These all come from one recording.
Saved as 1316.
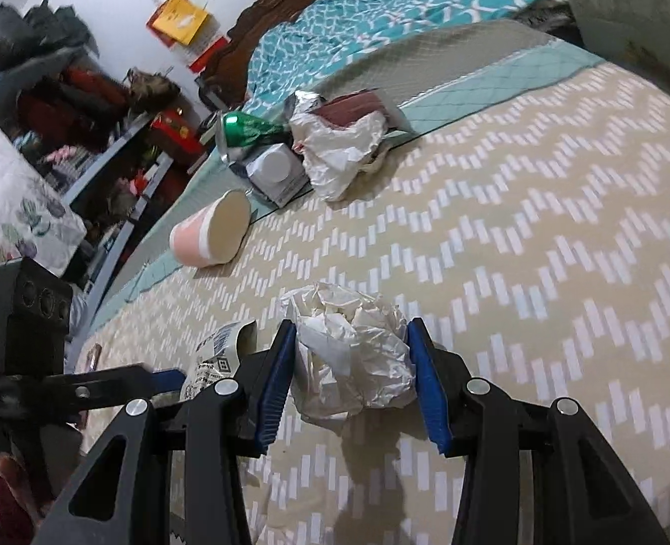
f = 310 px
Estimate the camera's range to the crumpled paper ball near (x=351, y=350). 9.7 centimetres
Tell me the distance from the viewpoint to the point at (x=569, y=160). 12.7 centimetres
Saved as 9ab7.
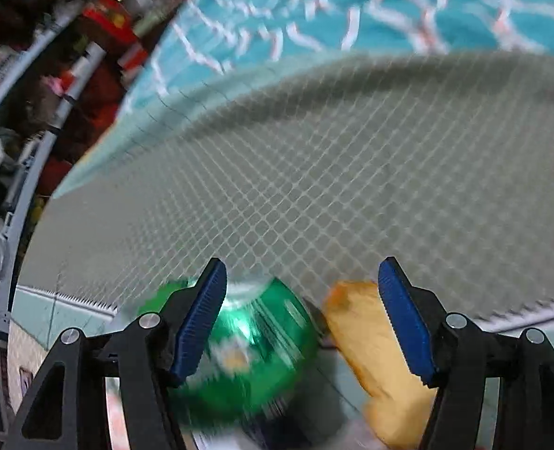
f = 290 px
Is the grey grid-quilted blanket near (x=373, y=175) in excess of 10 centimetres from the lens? Yes
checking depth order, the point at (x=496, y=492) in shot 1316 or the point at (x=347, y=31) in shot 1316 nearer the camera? The point at (x=496, y=492) in shot 1316
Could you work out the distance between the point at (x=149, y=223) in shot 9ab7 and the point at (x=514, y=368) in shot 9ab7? 32.5 centimetres
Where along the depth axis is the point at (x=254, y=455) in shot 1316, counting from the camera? 6.6 centimetres
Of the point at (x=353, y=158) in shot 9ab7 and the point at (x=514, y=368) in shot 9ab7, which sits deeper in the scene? The point at (x=353, y=158) in shot 9ab7
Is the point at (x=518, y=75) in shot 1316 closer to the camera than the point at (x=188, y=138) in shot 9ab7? Yes
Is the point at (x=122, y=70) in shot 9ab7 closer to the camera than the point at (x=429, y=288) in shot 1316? No
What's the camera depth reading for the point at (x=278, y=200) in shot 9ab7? 22.7 centimetres
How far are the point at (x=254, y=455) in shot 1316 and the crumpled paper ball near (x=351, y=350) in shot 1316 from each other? 4.5 centimetres
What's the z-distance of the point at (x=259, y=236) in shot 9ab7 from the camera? 22.1 centimetres
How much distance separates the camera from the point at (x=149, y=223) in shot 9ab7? 30.1 centimetres
